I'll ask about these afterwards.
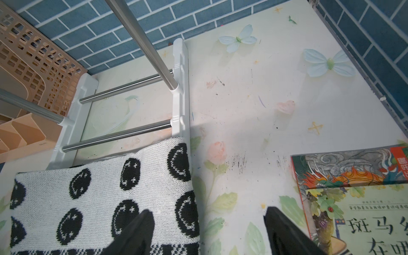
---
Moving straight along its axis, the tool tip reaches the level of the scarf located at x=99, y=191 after 0.159 m.
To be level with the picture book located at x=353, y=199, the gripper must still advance 0.095 m.
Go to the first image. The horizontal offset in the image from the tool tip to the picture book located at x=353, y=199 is 0.230 m right.
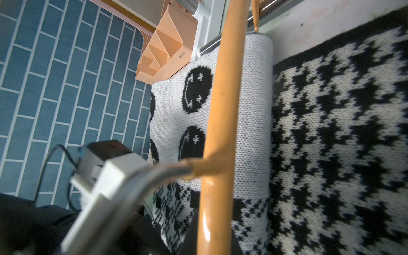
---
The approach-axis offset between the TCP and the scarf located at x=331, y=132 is 0.049 m.
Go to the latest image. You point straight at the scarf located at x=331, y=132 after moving 0.108 m right and 0.031 m up.
